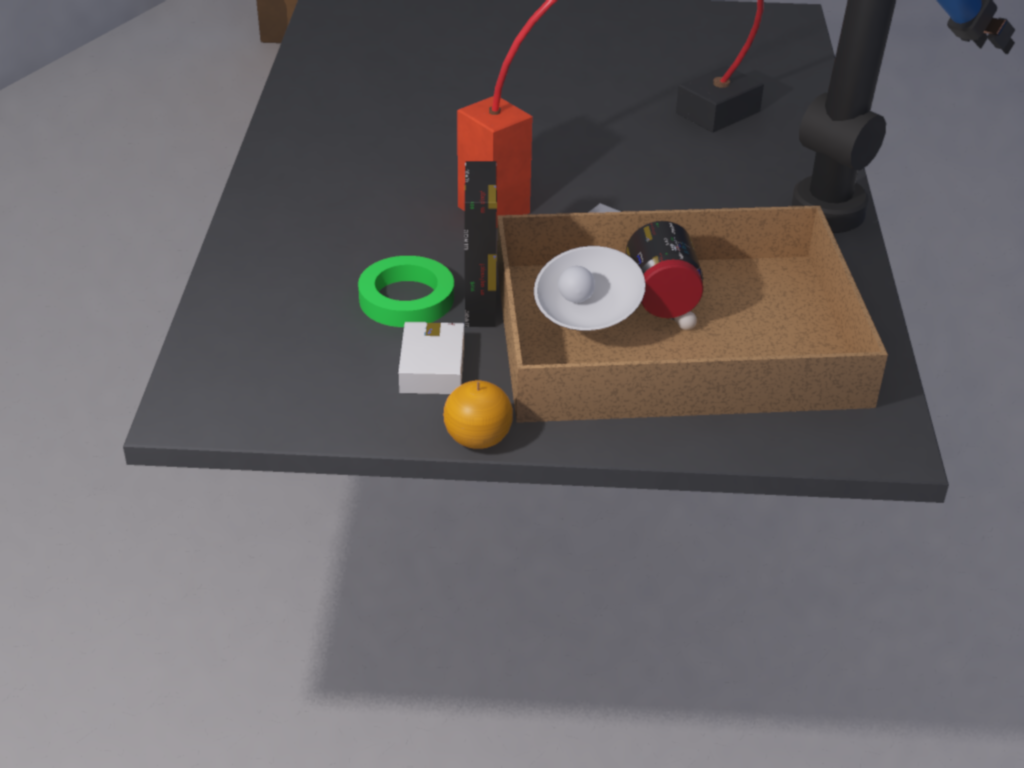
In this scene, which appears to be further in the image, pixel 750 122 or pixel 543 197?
pixel 750 122

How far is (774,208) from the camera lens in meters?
1.79

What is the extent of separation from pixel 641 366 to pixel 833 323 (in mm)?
309

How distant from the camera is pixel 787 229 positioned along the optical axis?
71.04 inches

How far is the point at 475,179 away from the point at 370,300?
196 millimetres

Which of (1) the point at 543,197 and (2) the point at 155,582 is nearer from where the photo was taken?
(1) the point at 543,197

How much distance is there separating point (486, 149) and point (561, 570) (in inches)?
39.72

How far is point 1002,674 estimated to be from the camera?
2.42 metres

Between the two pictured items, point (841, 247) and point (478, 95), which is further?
point (478, 95)

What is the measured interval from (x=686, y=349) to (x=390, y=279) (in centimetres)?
37.4

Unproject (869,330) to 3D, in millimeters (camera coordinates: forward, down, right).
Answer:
(1602, -59, 395)

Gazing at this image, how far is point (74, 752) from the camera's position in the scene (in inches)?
89.42

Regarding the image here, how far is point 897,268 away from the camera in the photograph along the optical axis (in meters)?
3.35

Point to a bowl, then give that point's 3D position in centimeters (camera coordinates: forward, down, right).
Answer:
(606,296), at (168.1, -10.2, 11.0)

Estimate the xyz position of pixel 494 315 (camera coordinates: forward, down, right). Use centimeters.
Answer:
(170.1, -8.0, -2.1)

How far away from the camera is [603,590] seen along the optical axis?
2554mm

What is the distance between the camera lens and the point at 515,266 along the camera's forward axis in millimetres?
1806

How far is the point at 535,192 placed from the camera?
6.392ft
